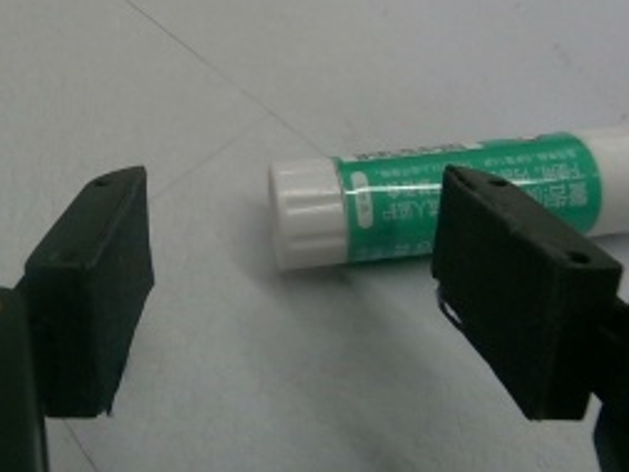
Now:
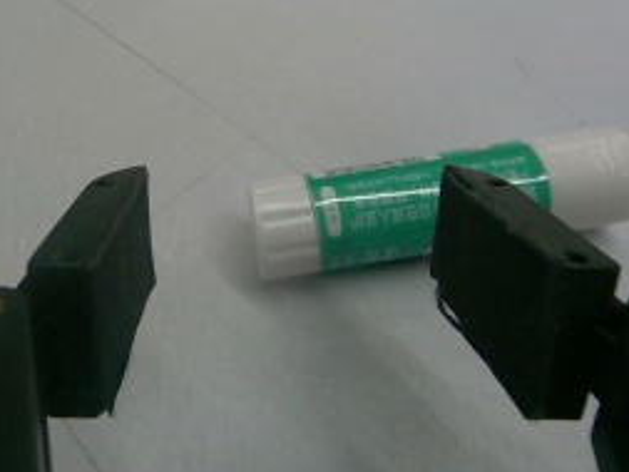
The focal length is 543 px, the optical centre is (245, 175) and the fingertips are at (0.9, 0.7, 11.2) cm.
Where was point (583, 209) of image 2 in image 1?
out of view
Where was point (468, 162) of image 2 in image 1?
[513, 154]
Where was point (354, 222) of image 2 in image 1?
[387, 213]
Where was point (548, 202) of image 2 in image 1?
[598, 200]
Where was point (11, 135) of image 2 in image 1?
[9, 97]
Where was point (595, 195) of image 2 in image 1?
out of view
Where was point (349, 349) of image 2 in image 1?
[372, 347]
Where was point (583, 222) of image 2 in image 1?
out of view
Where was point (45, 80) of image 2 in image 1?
[48, 39]
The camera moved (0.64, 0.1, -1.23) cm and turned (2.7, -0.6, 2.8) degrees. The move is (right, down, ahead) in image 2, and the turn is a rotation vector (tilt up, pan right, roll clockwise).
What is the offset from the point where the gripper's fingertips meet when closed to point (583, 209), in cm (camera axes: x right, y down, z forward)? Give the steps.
Same point in image 1: out of view, so can't triangulate
Depth ≈ 13.1 cm
Right of the camera = (x - centre x) * depth / focal length = (583 - 245) * 13.1 / 543 = 8.2 cm
Down from the camera = (y - centre y) * depth / focal length = (209 - 175) * 13.1 / 543 = 0.8 cm
From the fingertips = (right, down, depth) - fingertips = (8.2, 0.8, 13.1) - (0.9, 0.7, 11.2) = (7.3, 0.1, 1.9) cm
Between the fingers? no
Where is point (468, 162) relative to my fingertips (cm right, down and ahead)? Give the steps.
Same point in image 1: (513, 154)
Lens distortion: small
Without the rotation = (513, 154) rotated by (-2.7, 0.6, -2.8) degrees = (519, 166)
Parallax in x = 519 - 468 = 51 px
Pixels from centre = 519 - 245 = 274 px
Depth = (focal length * move right - pixels from centre * move ahead) / parallax = (543 * 0.64 - 274 * (-1.23)) / 51 = (347.52 - (-337.02)) / 51 = 684.54 / 51 = 13.4 cm
Right of the camera = (x - centre x) * depth / focal length = (468 - 245) * 13.4 / 543 = 5.5 cm
Down from the camera = (y - centre y) * depth / focal length = (162 - 175) * 13.4 / 543 = -0.3 cm
From the fingertips = (right, down, depth) - fingertips = (5.5, -0.3, 13.4) - (0.9, 0.7, 11.2) = (4.6, -1.0, 2.2) cm
Between the fingers? no
